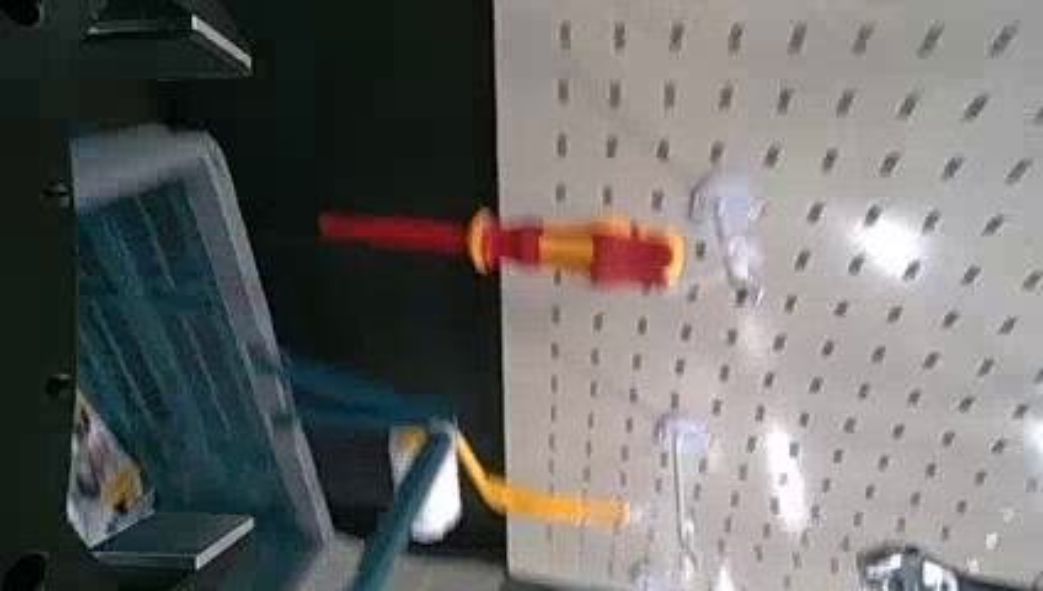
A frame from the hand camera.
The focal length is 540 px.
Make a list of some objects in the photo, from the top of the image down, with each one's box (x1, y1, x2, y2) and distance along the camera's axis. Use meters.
white pegboard: [497, 0, 1043, 591]; 0.332 m
white pegboard hook: [689, 172, 765, 303]; 0.303 m
red and yellow screwdriver: [320, 209, 684, 286]; 0.242 m
white pegboard hook: [654, 411, 711, 564]; 0.386 m

